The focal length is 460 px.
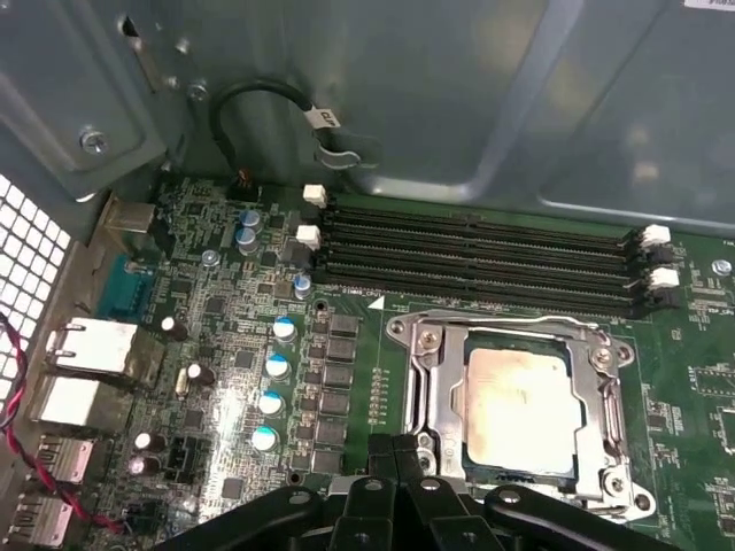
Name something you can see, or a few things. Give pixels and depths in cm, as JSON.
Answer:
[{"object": "motherboard", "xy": [218, 343], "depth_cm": 18.0}]

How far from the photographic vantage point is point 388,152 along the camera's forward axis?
19.2cm

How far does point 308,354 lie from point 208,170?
9.6 cm

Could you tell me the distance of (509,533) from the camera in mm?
106

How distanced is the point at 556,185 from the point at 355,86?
0.096m

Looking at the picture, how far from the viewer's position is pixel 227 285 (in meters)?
0.190

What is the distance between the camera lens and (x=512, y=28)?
13.3 cm

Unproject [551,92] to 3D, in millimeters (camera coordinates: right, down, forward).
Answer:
(62, -63, 151)

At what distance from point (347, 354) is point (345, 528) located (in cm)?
8.7

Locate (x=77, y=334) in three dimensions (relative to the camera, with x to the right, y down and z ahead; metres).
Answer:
(-0.095, 0.018, 0.149)

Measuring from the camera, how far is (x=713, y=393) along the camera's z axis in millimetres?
183

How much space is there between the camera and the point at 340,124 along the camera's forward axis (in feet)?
0.587

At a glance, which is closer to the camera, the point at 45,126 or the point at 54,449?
the point at 45,126

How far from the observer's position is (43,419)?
5.47 inches

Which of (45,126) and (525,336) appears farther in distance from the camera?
(525,336)

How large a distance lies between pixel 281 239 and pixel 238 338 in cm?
4.7

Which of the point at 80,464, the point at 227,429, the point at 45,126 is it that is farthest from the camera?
the point at 227,429

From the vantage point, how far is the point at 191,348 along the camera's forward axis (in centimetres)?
17.8
